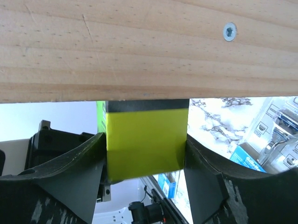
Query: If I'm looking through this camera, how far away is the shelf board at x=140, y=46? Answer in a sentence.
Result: Its depth is about 0.083m.
